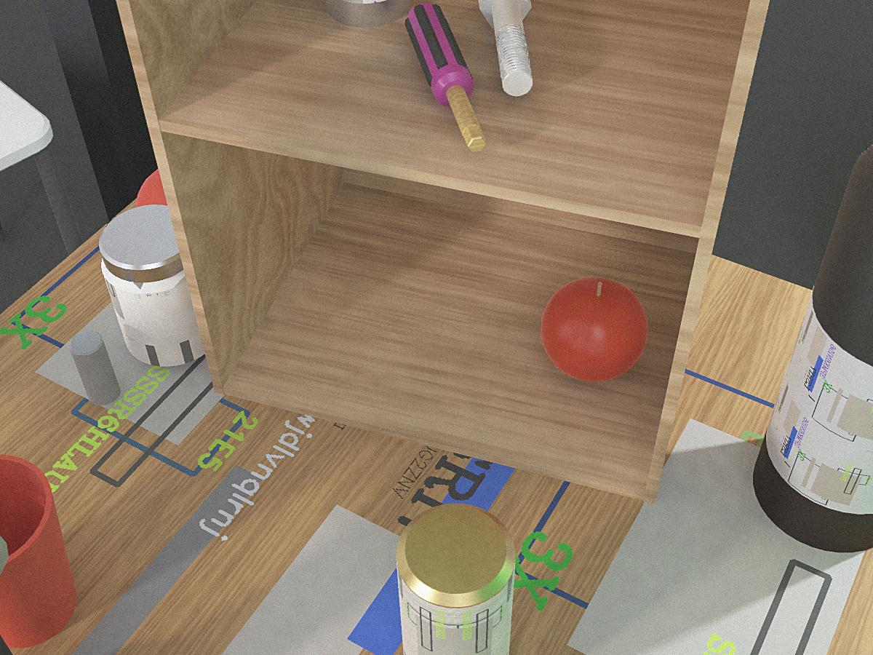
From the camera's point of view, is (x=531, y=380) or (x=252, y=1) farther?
(x=531, y=380)

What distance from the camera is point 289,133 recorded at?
55.6 cm

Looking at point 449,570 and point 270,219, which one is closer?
point 449,570

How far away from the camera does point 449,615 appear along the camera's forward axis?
0.479 metres

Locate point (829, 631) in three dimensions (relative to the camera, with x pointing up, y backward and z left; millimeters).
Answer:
(-166, -604, -215)

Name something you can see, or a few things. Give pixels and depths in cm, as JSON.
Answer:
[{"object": "jar", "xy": [150, 287], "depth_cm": 68.5}, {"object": "cylinder", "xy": [94, 367], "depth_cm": 69.3}]

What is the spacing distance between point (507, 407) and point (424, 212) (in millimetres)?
197

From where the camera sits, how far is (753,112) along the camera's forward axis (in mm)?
2382

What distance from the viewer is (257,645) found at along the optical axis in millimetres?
603

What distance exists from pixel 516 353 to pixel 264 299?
0.176 m

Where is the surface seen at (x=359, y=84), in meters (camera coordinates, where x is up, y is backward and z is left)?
(0.129, -0.584, 0.041)

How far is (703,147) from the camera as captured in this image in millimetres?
543

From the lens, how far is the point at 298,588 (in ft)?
2.056

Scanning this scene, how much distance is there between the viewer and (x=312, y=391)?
716 mm

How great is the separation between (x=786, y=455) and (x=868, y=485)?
0.046 meters

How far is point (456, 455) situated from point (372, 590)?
4.14 inches

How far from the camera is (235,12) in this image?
621 mm

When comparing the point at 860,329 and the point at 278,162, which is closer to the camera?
the point at 860,329
